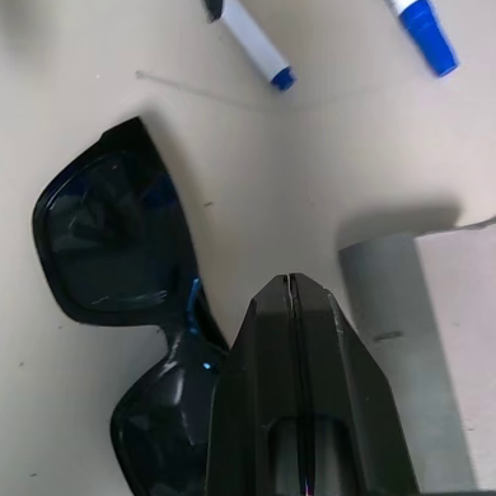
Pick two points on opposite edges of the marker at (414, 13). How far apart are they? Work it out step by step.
True size ≈ 1.4 cm
Edge pixels: (401, 21), (430, 6)
Size in the image = √((430 - 401)² + (21 - 6)²) = 33 px
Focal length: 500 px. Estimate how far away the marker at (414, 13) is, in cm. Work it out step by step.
Depth = focal length × true size / size in the image = 500 × 1.4 / 33 = 21.2 cm
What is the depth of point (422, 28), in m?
0.210
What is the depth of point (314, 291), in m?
0.118
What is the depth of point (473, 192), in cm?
20.7
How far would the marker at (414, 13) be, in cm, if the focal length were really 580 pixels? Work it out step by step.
Depth = focal length × true size / size in the image = 580 × 1.4 / 33 = 24.6 cm
